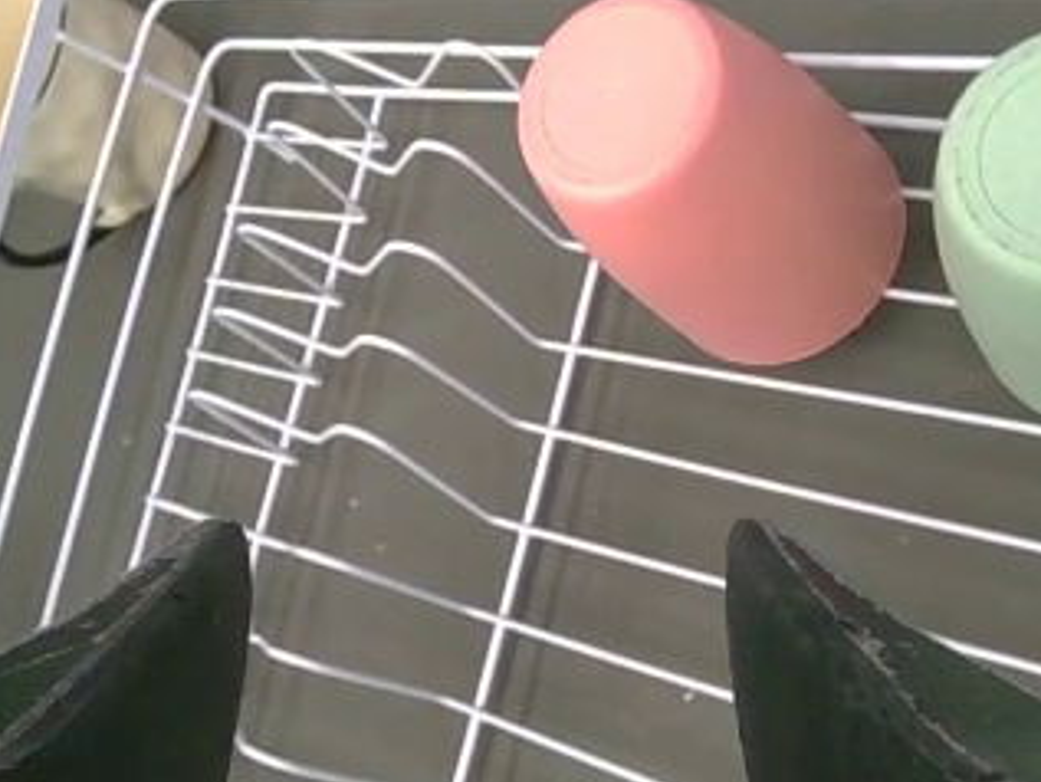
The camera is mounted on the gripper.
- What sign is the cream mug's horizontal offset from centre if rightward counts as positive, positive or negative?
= negative
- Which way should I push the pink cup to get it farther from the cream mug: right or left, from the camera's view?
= right
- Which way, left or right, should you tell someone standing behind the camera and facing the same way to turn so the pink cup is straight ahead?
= right
